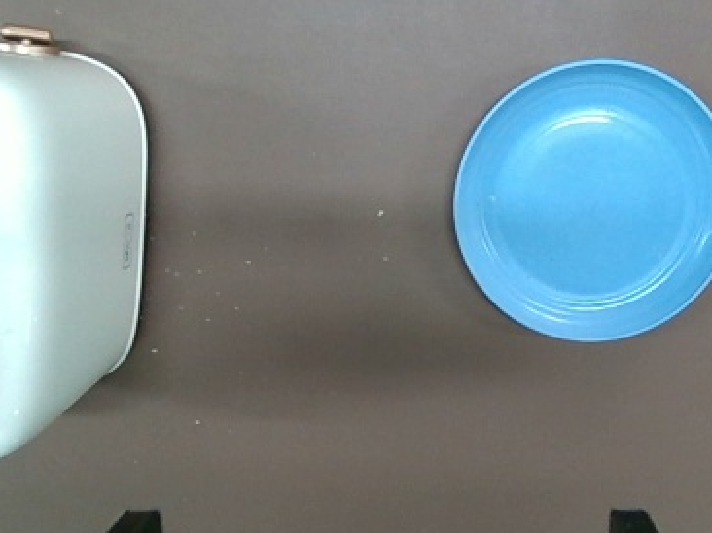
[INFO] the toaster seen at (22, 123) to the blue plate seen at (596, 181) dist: 360mm.
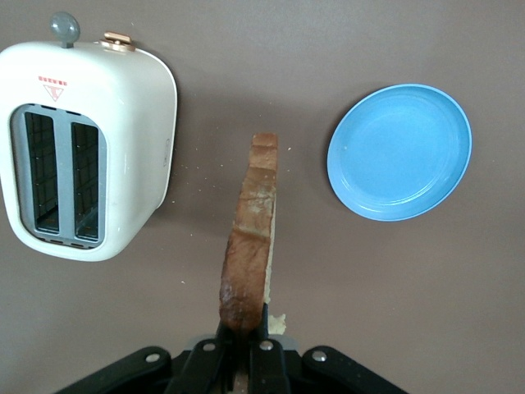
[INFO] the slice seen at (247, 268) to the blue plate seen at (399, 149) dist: 400mm.
